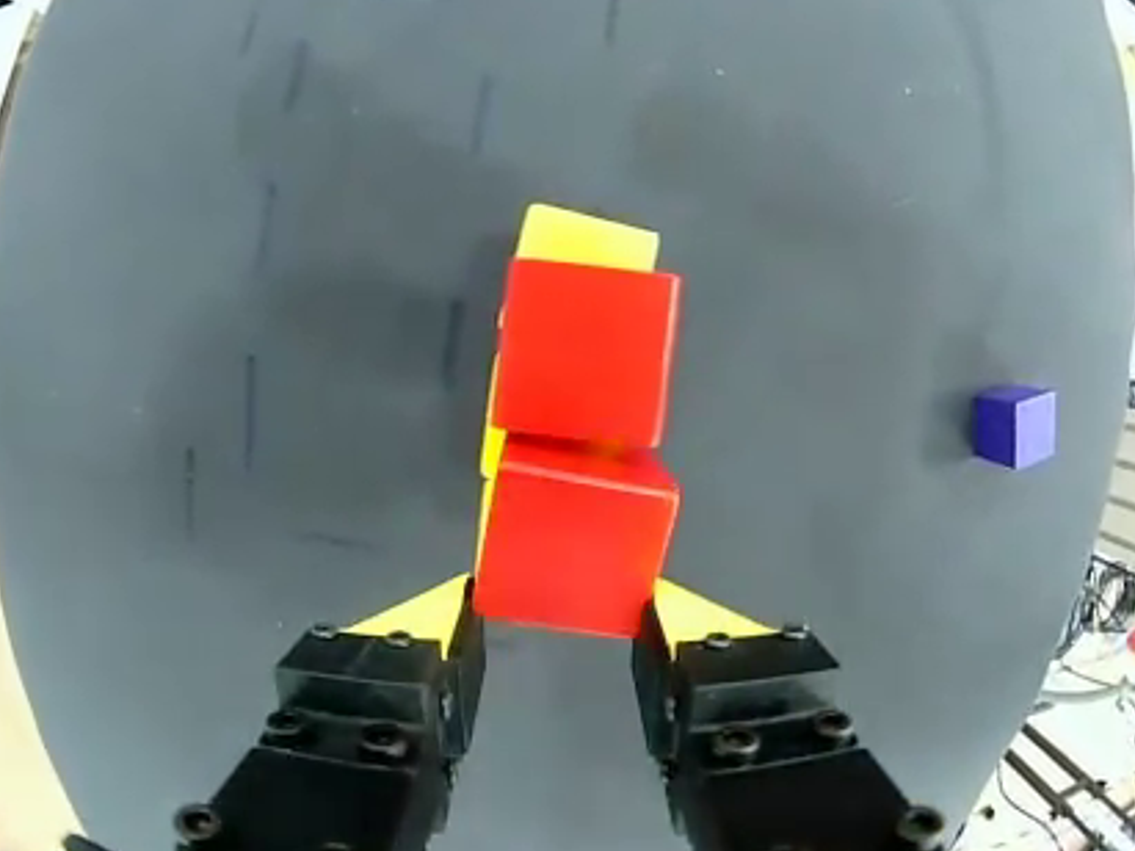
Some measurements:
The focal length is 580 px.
Grasp planning: width of the red cube at <589, 335>, in mm?
about 29 mm

How far off is the red cube at <589, 335> from the purple cube at <1012, 418>, in mm?
about 213 mm

Range to the red cube at <589, 335>, in mm?
about 98 mm

From this vantage point, how far off is the purple cube at <1012, 418>, in mm?
about 192 mm

